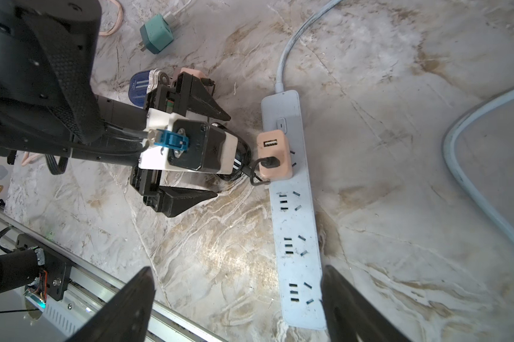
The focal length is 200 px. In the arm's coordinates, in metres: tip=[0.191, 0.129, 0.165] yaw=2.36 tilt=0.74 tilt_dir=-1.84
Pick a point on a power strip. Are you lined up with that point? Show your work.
Power strip: pixel (293, 233)
Where the gripper would land if it went straight down: (287, 235)
Offset right in the picture ≈ 0.006 m
Offset up in the picture ≈ 0.002 m
Picture right, in the arm's axes = (cos(yaw), sin(yaw)) = (cos(2.36), sin(2.36)) = (-0.710, 0.704)
Picture up, in the arm's axes = (-sin(yaw), cos(yaw)) = (-0.704, -0.710)
Move = offset right × picture right + offset up × picture up = 0.006 × (-0.710, 0.704) + 0.002 × (-0.704, -0.710) = (-0.006, 0.003) m
New position = tip + move = (0.191, 0.129) + (-0.006, 0.003) = (0.185, 0.132) m
Distance to move = √((-0.006)² + 0.003²) = 0.007 m
Lined up (within 0.02 m)? 0.007 < 0.02, so yes
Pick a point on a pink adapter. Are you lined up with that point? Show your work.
Pink adapter: pixel (274, 153)
Where the gripper would land if it went straight down: (287, 235)
Offset right in the picture ≈ 0.000 m
Offset up in the picture ≈ 0.072 m
Picture right, in the arm's axes = (cos(yaw), sin(yaw)) = (cos(2.36), sin(2.36)) = (-0.710, 0.704)
Picture up, in the arm's axes = (-sin(yaw), cos(yaw)) = (-0.704, -0.710)
Move = offset right × picture right + offset up × picture up = 0.000 × (-0.710, 0.704) + 0.072 × (-0.704, -0.710) = (-0.051, -0.051) m
New position = tip + move = (0.191, 0.129) + (-0.051, -0.051) = (0.140, 0.078) m
Distance to move = √((-0.051)² + (-0.051)²) = 0.072 m
Lined up (within 0.02 m)? 0.072 ≥ 0.02, so no
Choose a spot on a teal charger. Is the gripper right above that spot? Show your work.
Teal charger: pixel (156, 33)
Where the gripper would land if it went straight down: (287, 235)
Offset right in the picture ≈ -0.199 m
Offset up in the picture ≈ 0.284 m
Picture right, in the arm's axes = (cos(yaw), sin(yaw)) = (cos(2.36), sin(2.36)) = (-0.710, 0.704)
Picture up, in the arm's axes = (-sin(yaw), cos(yaw)) = (-0.704, -0.710)
Move = offset right × picture right + offset up × picture up = -0.199 × (-0.710, 0.704) + 0.284 × (-0.704, -0.710) = (-0.059, -0.342) m
New position = tip + move = (0.191, 0.129) + (-0.059, -0.342) = (0.132, -0.213) m
Distance to move = √((-0.059)² + (-0.342)²) = 0.347 m
Lined up (within 0.02 m)? 0.347 ≥ 0.02, so no
